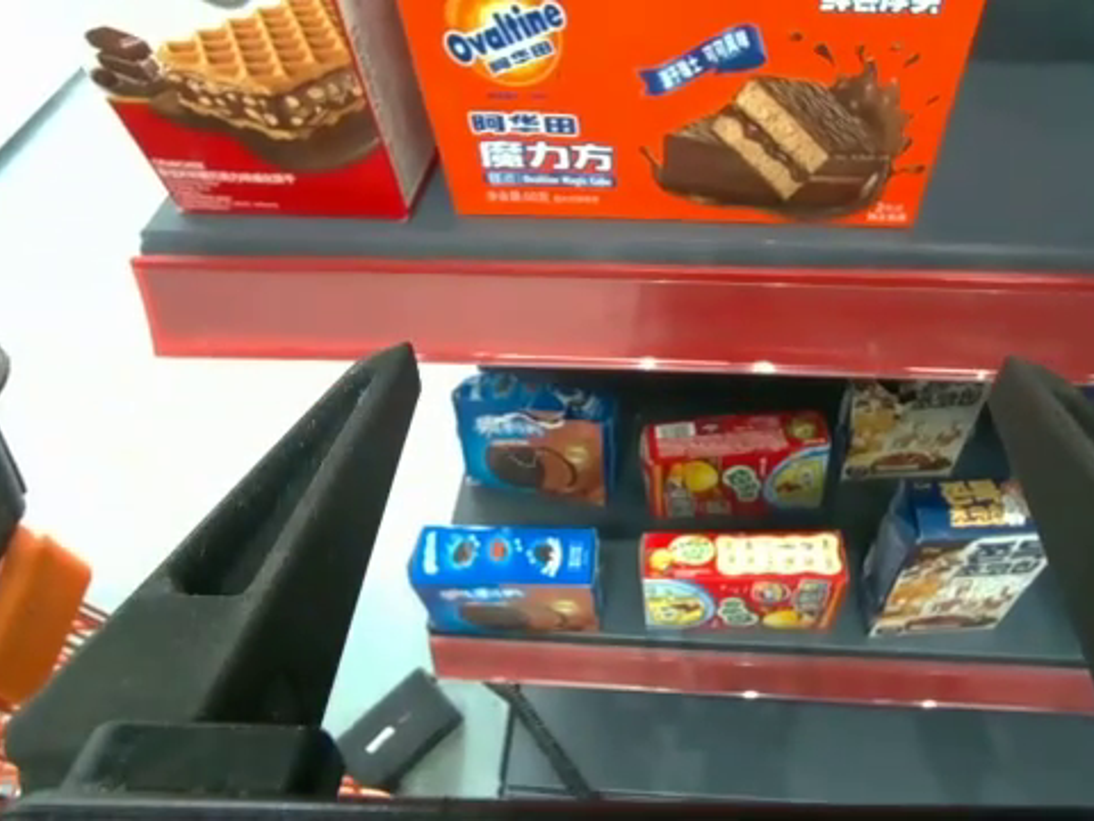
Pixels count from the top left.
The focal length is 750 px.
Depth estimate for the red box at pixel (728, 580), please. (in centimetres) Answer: 57.6 centimetres
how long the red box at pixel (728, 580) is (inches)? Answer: 6.2 inches
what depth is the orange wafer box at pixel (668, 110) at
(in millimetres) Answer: 267 millimetres
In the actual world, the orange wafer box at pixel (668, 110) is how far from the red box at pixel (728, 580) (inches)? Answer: 15.5 inches
